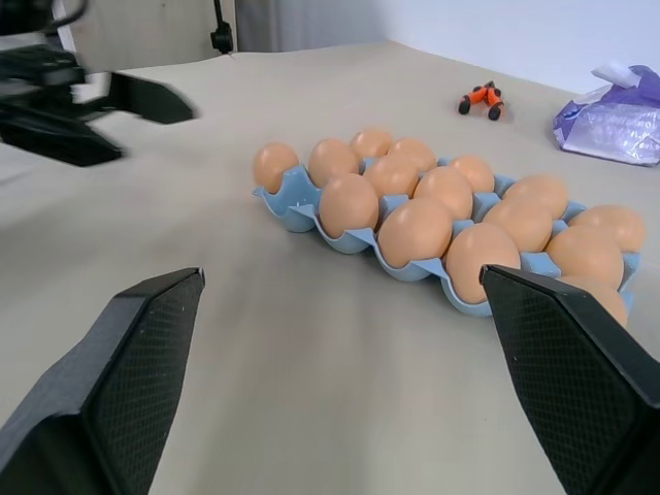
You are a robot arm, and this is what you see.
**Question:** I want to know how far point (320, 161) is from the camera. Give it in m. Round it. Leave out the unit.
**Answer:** 0.33

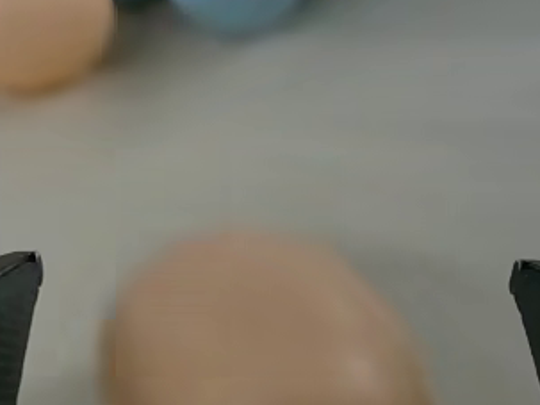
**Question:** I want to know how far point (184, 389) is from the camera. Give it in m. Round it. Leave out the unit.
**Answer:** 0.08

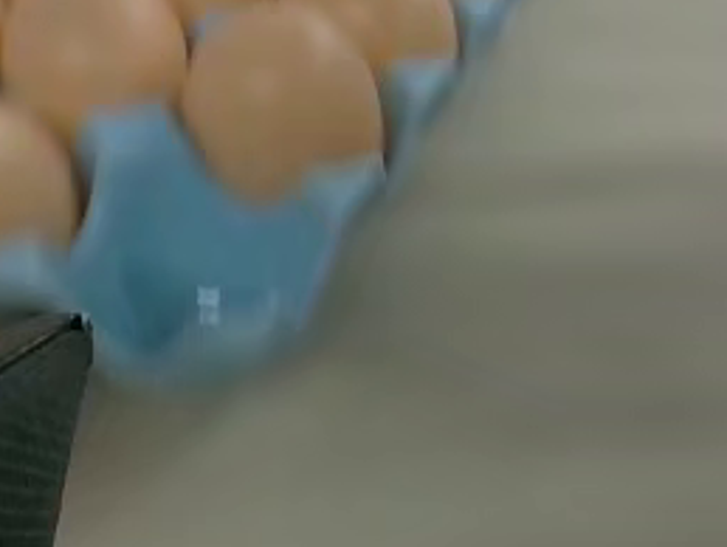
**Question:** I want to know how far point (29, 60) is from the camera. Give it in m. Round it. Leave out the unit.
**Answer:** 0.24

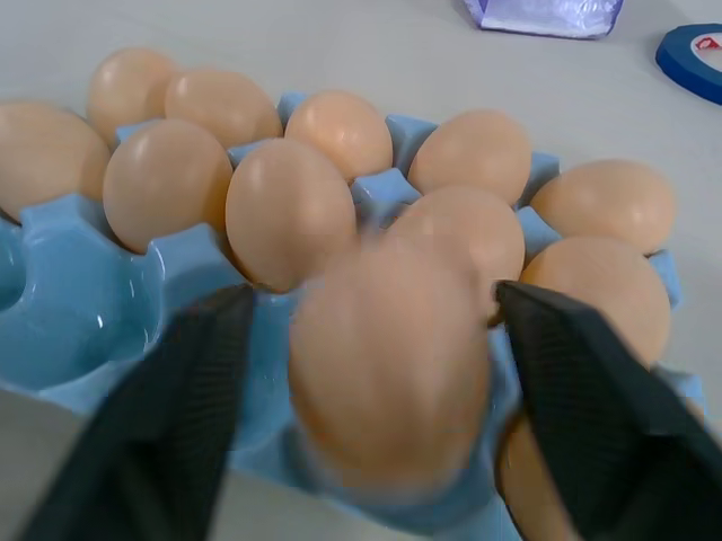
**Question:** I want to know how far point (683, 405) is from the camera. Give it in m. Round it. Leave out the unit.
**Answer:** 0.06

